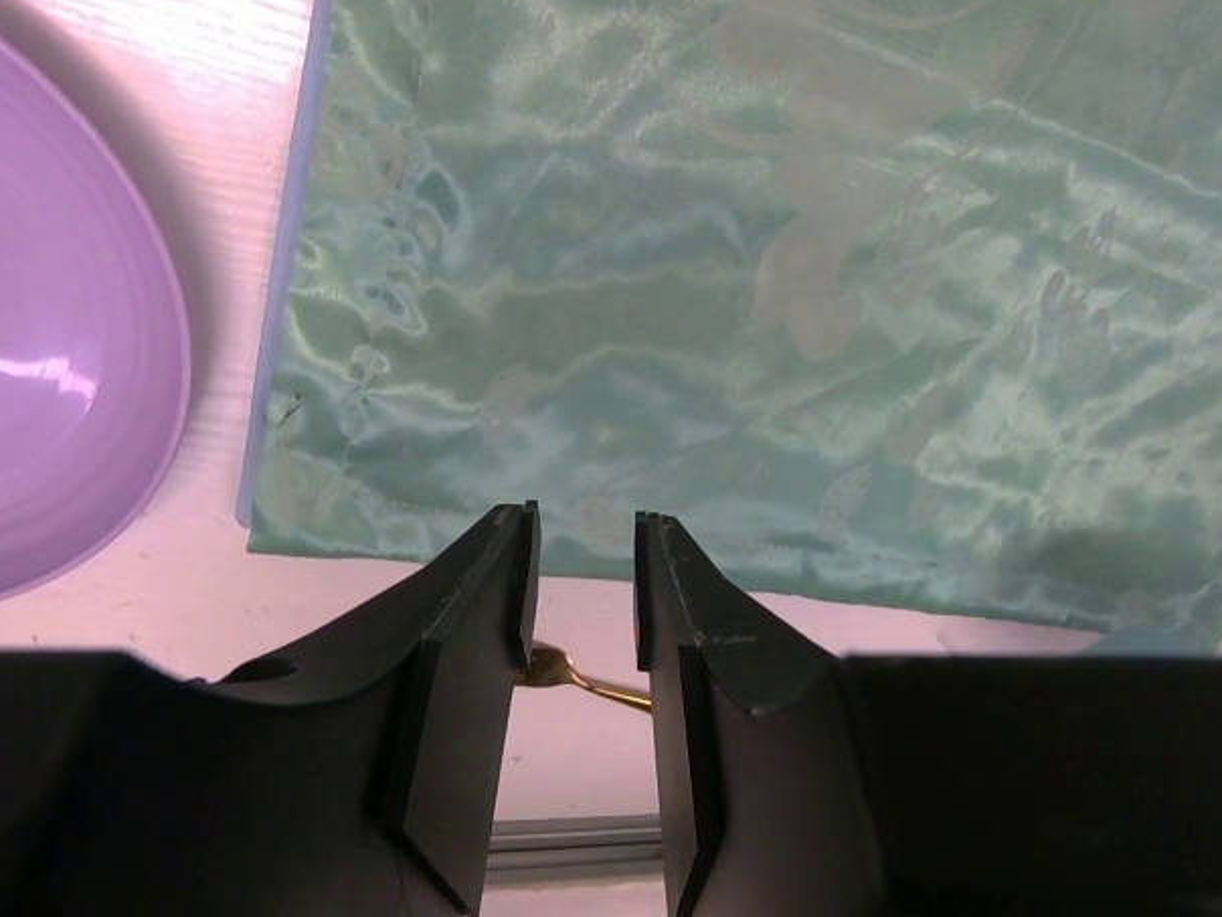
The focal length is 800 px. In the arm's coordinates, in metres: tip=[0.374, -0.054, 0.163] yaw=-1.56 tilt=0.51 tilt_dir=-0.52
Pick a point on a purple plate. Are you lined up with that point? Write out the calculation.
Purple plate: at (75, 314)
Going straight down, the gripper lands at: (483, 311)
Offset right in the image ≈ -0.126 m
Offset up in the image ≈ 0.008 m
Image right, in the arm's axes = (cos(yaw), sin(yaw)) = (cos(-1.56), sin(-1.56)) = (0.011, -1.000)
Image up, in the arm's axes = (-sin(yaw), cos(yaw)) = (1.000, 0.011)
Move = offset right · image right + offset up · image up = -0.126 · (0.011, -1.000) + 0.008 · (1.000, 0.011) = (0.007, 0.126) m
Goal = tip + move = (0.374, -0.054) + (0.007, 0.126) = (0.381, 0.072) m
Length of the move = √(0.007² + 0.126²) = 0.126 m
Lined up (within 0.02 m)? 0.126 ≥ 0.02, so no
